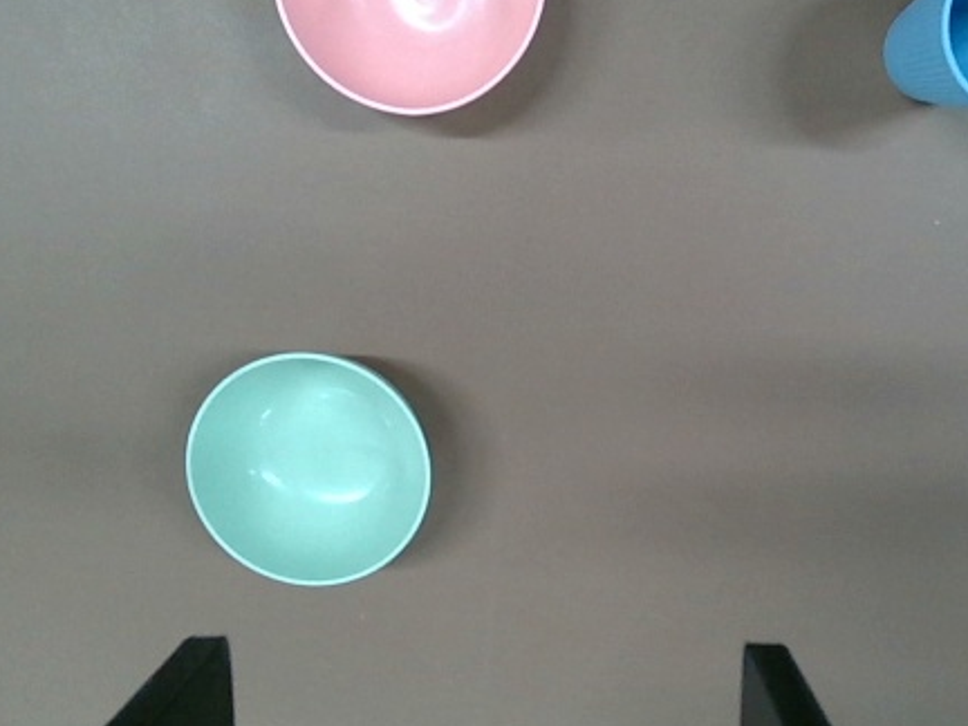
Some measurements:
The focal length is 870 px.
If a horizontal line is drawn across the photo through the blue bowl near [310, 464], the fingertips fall below it.
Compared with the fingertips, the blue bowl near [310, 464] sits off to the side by 13.2 centimeters to the left.
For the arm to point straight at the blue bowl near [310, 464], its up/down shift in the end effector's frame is 5.3 centimeters down.
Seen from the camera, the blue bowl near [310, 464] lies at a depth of 52.3 centimeters.
